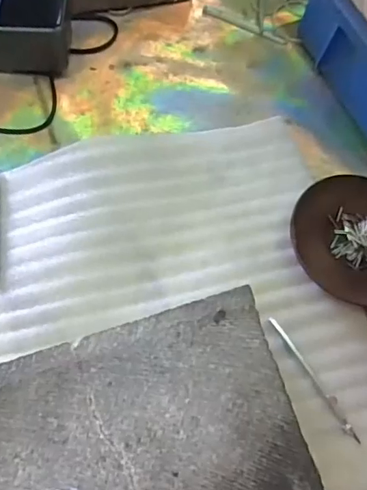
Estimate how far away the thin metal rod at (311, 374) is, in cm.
37.3
